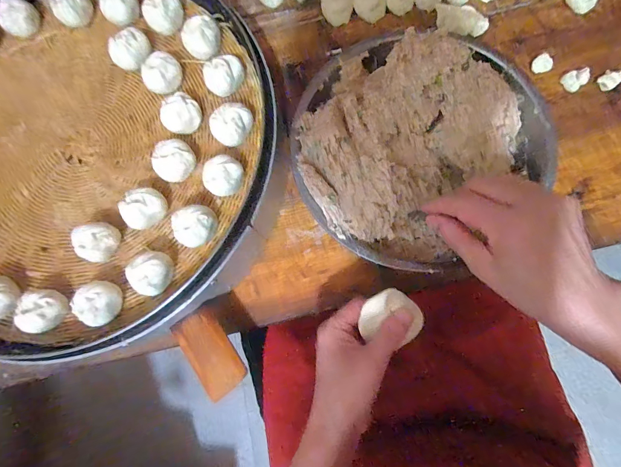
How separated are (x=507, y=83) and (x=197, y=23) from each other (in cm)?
33.5

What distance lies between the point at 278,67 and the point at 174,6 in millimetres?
139

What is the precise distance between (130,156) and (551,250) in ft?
1.353

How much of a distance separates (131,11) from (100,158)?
0.580 feet

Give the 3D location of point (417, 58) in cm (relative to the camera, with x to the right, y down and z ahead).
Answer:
(10.6, -17.2, 33.9)

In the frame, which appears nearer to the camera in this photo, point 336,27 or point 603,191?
point 603,191

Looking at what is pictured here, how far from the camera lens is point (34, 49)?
1.376 ft

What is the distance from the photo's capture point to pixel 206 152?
388 mm

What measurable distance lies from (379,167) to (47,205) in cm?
36.2

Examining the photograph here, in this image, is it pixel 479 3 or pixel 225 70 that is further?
pixel 479 3

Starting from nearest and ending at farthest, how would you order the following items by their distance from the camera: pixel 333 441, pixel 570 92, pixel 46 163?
pixel 333 441
pixel 46 163
pixel 570 92

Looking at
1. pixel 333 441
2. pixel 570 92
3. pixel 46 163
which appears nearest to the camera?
pixel 333 441

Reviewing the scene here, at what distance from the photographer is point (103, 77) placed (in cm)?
41.3

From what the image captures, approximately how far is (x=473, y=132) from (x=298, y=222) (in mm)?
214

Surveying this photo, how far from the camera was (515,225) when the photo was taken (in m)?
0.246

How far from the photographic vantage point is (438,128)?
344mm

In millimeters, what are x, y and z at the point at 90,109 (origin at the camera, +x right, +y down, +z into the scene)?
(-257, -144, 402)

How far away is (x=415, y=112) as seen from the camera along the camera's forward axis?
34.2 cm

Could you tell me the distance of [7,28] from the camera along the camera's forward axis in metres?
0.394

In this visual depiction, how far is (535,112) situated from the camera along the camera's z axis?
0.350 metres

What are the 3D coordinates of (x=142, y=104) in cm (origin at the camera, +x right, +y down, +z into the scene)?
(-19.7, -15.1, 40.3)

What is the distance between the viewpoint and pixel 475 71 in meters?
0.342

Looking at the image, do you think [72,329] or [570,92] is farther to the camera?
[570,92]
